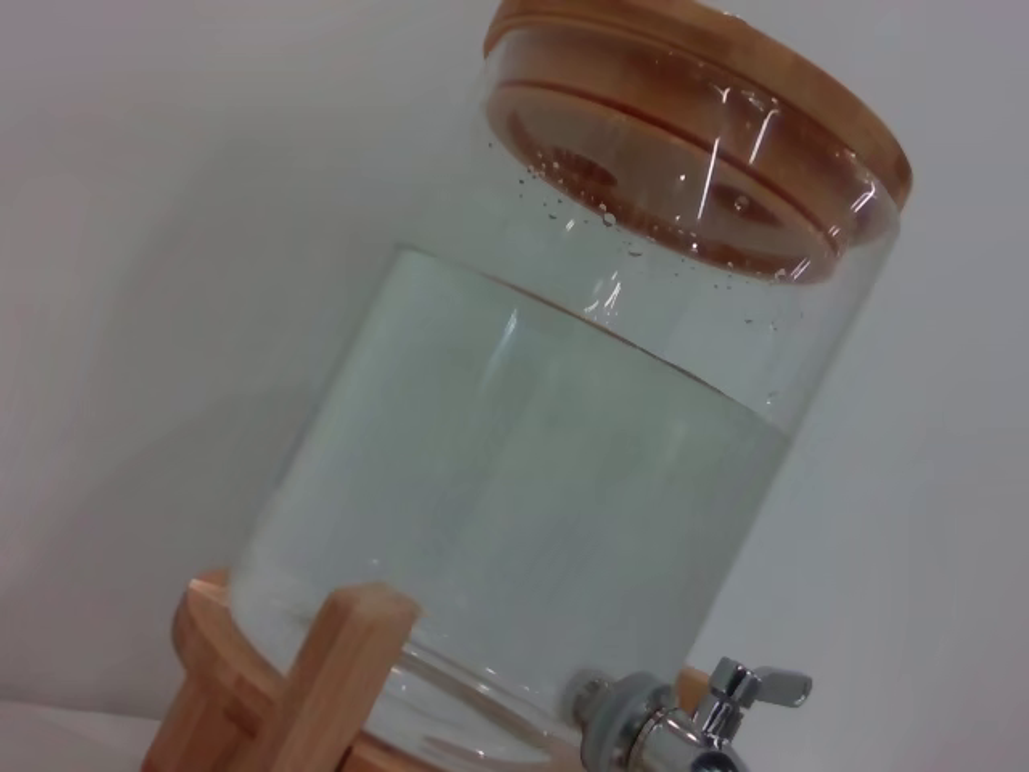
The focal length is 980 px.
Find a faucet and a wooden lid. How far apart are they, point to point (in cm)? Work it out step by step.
Faucet: pixel (708, 718), depth ≈ 27.0 cm
Wooden lid: pixel (708, 131), depth ≈ 27.0 cm
Gap in the image plane ≈ 16.1 cm
Depth gap = 27.0 − 27.0 = 0.0 cm
Straight-line distance = √(gap in the image plane² + depth gap²) = √(16.1² + 0.0²) = 16.1 cm
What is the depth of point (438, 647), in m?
0.274
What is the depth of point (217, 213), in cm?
39.4
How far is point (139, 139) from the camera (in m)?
0.372
